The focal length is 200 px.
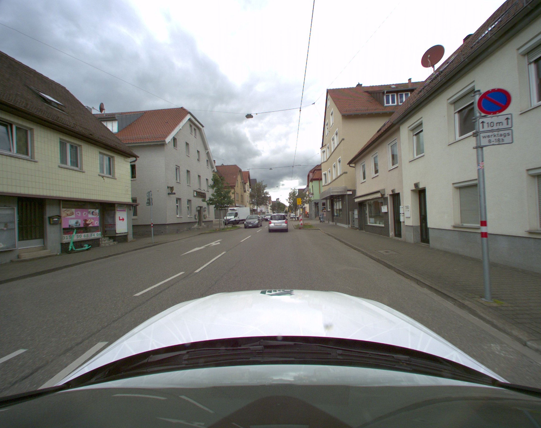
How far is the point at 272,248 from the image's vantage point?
881cm

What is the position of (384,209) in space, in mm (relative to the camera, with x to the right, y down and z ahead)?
(5786, -155, 10661)

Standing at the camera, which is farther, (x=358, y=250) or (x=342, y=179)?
(x=342, y=179)

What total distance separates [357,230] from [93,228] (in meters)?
17.3

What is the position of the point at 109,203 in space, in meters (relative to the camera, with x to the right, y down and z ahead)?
(-10.50, -0.59, 12.92)

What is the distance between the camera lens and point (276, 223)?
16.3 metres

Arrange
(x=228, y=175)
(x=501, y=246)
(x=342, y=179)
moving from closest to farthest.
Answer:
(x=501, y=246) < (x=342, y=179) < (x=228, y=175)

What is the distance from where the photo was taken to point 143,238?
14869 mm

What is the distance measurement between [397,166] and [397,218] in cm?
245

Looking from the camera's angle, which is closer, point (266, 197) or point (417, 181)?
point (417, 181)

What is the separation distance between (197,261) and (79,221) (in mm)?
8402

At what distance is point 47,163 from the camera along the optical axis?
9.01 metres

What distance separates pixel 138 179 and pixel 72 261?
11961 millimetres

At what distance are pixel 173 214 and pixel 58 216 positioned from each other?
9434 mm

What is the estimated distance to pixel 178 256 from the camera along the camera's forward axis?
7.73m

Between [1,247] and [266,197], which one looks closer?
[1,247]

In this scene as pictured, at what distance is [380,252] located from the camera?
23.0 feet

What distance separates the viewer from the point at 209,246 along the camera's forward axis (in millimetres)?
9822

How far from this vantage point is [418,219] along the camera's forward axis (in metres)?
8.25

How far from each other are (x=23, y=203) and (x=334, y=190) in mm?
18566

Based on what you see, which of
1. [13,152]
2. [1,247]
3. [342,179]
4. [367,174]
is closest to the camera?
[1,247]

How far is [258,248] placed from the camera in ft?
29.1

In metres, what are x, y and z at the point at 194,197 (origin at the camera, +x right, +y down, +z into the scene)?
(-9.07, -1.70, 23.02)
